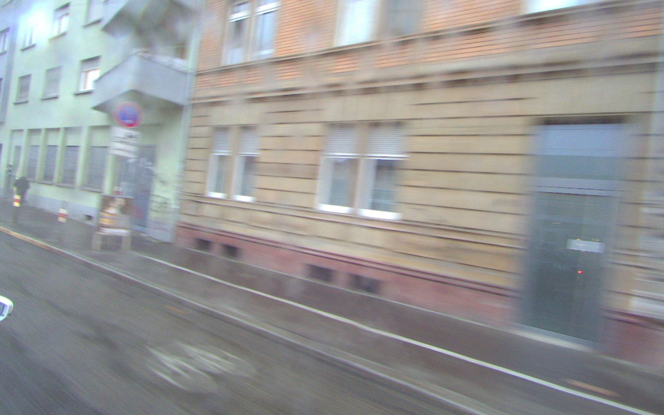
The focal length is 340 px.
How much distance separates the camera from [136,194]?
847cm

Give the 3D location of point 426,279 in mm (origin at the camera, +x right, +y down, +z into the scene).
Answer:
(1692, 1086, 6179)

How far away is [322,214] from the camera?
750 centimetres

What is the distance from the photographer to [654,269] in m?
4.54

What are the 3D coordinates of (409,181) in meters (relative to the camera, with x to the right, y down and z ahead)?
(1.46, -0.66, 6.49)

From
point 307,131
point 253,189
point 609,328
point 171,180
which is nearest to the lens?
point 609,328

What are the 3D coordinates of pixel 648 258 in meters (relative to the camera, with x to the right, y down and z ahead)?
(4.33, 0.55, 4.69)

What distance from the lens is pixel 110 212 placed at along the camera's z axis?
8.00 metres

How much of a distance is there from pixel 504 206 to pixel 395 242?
1.98m

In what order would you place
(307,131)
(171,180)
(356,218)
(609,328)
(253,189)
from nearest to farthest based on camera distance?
(609,328) < (356,218) < (307,131) < (253,189) < (171,180)

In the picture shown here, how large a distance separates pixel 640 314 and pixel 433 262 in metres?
2.88

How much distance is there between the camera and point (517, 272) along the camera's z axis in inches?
224

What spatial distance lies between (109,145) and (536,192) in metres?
9.09

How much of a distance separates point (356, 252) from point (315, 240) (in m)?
1.03

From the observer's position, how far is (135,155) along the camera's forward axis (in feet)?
27.7

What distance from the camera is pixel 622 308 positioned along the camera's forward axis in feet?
15.7

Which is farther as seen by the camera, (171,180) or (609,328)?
(171,180)

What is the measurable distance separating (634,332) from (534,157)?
2.77 meters

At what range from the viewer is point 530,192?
5665 mm

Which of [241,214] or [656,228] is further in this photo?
[241,214]

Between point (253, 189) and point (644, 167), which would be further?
point (253, 189)

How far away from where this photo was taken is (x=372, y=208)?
756 centimetres

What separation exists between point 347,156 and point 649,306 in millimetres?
5479
